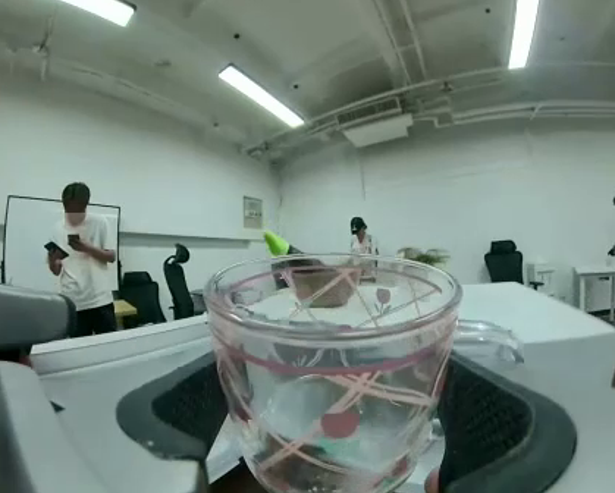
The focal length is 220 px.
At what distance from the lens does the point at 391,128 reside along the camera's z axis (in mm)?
2941

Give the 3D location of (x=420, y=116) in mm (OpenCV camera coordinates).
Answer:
(1543, -1845, 2605)

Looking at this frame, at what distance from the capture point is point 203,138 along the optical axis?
129.76 inches

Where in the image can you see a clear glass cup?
(335,380)

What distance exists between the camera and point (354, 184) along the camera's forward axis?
12.384ft

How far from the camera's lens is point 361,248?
3.14 m

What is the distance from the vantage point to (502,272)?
2227 millimetres

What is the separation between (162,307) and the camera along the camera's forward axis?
9.066ft

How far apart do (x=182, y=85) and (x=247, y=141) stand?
1418 mm

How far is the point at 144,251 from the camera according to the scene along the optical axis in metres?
2.63

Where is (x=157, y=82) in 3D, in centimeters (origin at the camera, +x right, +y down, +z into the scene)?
(-195.7, -203.8, 220.6)

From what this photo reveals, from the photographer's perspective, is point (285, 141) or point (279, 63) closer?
point (279, 63)

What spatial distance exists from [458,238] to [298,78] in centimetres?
328.2

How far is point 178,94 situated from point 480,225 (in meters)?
4.55

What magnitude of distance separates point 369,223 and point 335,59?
2.52 m

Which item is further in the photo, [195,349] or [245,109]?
[245,109]

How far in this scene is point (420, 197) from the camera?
3.12 metres

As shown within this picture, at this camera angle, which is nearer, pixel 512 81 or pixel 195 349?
pixel 195 349
